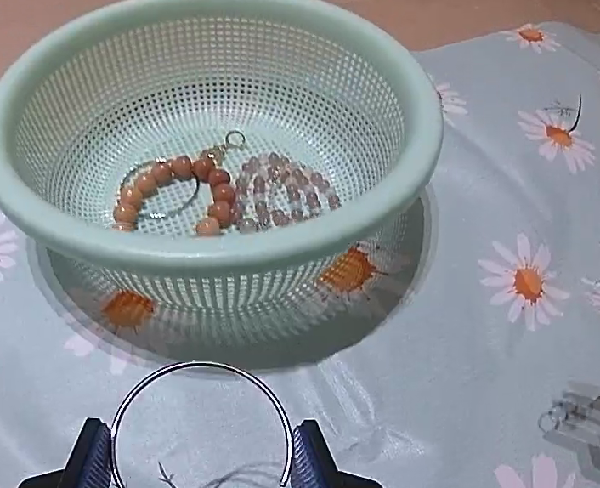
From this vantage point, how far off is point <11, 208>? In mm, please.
approximately 169 mm
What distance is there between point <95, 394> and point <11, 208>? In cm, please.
approximately 8.6 cm
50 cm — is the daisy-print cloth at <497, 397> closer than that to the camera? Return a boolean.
true
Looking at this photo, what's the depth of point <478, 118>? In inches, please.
approximately 13.2 in
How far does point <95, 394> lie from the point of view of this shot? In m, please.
approximately 0.201 m
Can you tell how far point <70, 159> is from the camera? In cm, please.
approximately 27.0 cm
